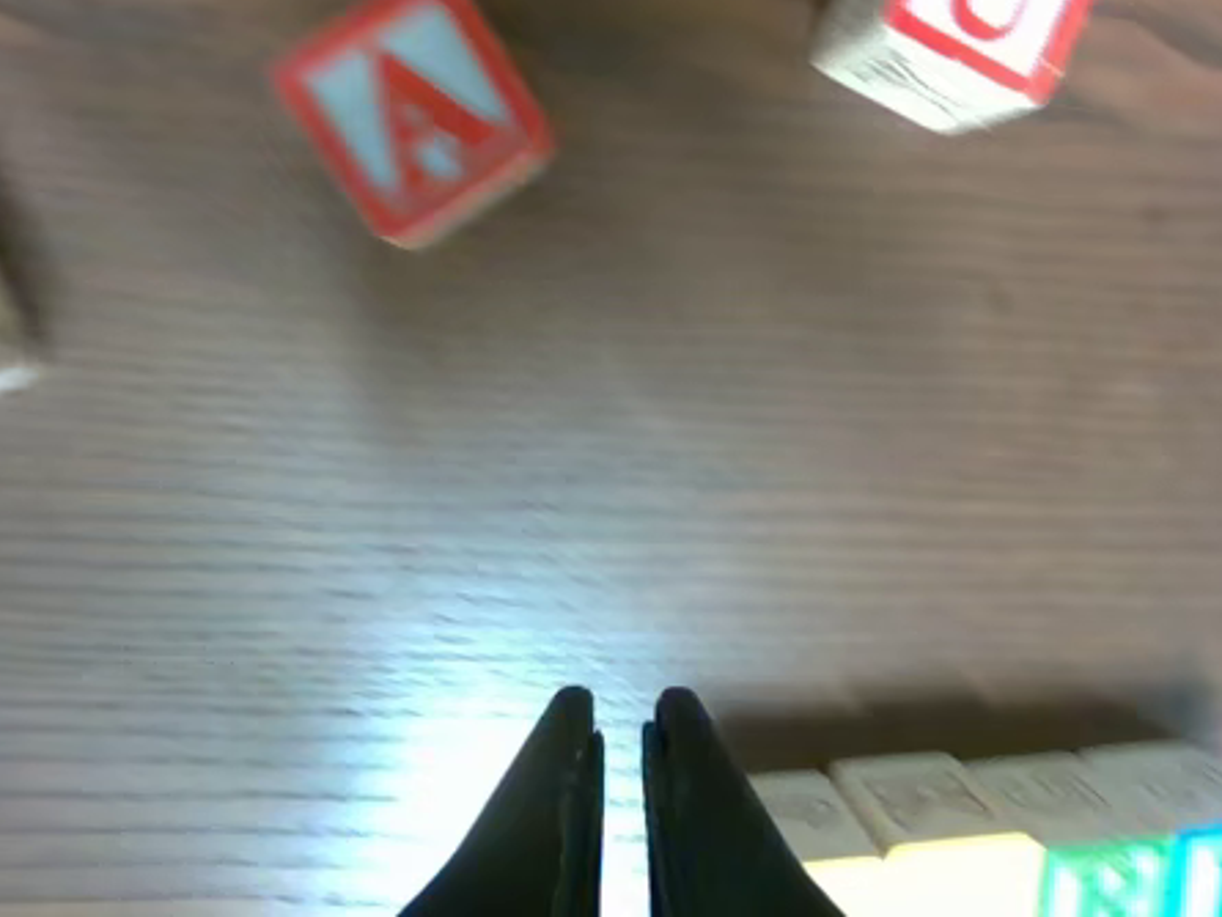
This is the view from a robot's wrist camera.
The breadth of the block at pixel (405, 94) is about 1.2 inches.
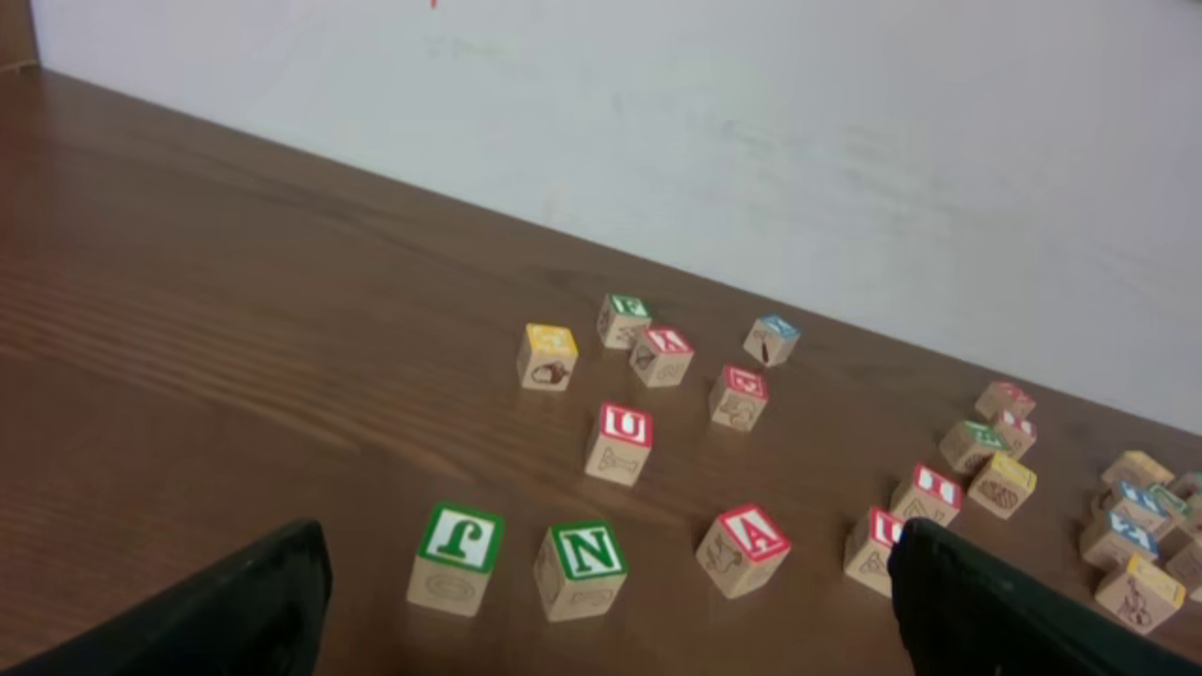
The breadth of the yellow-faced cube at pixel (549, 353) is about 1.4 inches.
